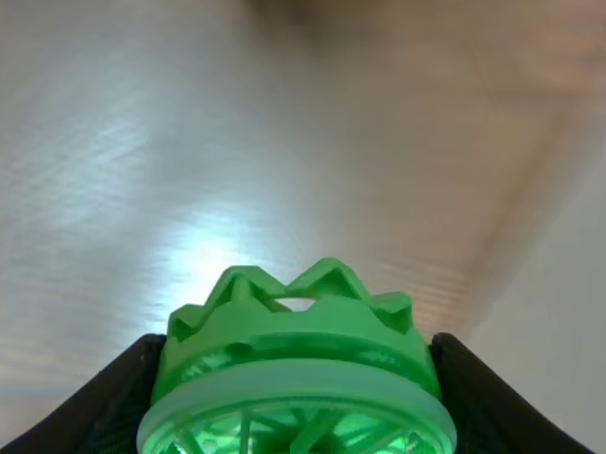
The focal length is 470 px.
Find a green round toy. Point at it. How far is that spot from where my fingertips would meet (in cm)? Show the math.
Where the fingertips would meet: pixel (282, 360), depth ≈ 9.5 cm
Green round toy: pixel (299, 382), depth ≈ 6.5 cm
Ahead = object depth − fingertip depth = 6.5 − 9.5 = -3.0 cm
Right of the fingertips ≈ 0.3 cm
Down from the fingertips ≈ -0.8 cm
Total distance = √(ahead² + right² + down²) = √((-3.0)² + 0.3² + (-0.8)²) = 3.1 cm
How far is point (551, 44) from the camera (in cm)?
18.0
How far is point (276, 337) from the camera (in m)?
0.071
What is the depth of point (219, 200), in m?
0.193
